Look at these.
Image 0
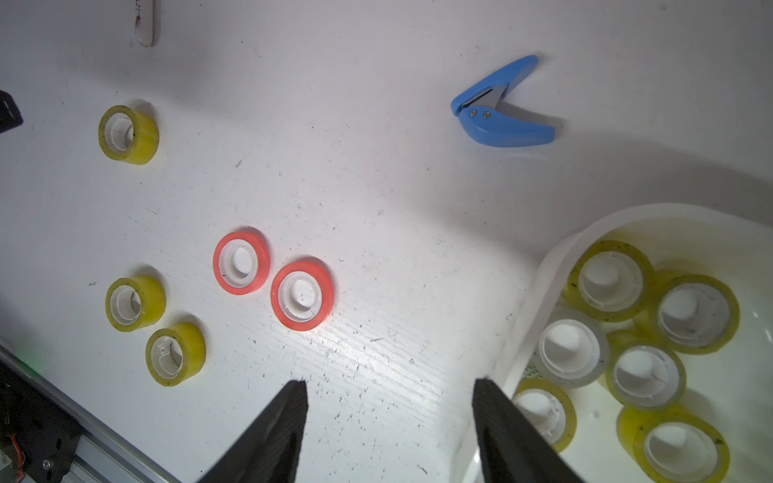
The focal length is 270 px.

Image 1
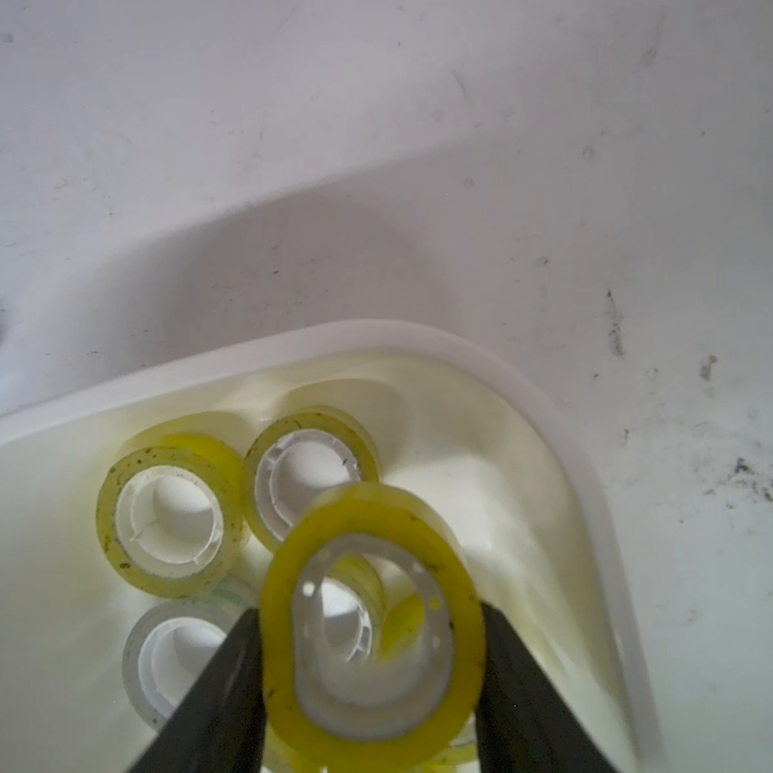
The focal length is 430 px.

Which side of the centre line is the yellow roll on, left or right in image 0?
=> left
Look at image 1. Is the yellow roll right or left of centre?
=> left
